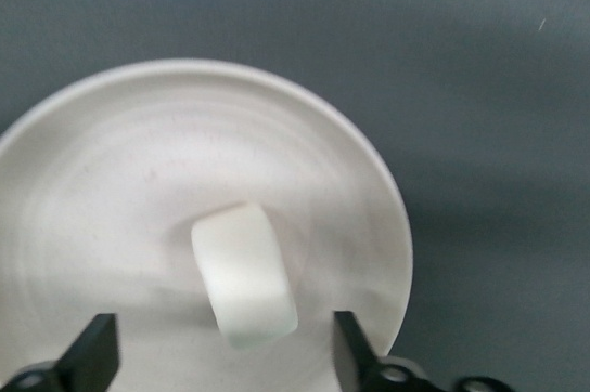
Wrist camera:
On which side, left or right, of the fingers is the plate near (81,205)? Left.
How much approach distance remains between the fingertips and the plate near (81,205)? 2.5 centimeters.
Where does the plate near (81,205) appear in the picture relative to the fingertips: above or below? Above.
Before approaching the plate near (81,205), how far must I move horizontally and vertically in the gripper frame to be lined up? 6.5 centimeters to the left, then 5.2 centimeters up.
